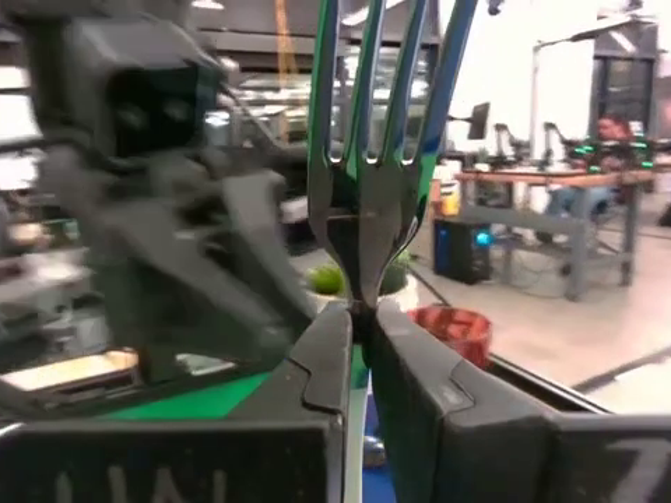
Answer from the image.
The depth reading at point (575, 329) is 9 feet.
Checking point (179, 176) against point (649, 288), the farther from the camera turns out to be point (649, 288).
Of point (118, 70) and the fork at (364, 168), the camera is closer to the fork at (364, 168).
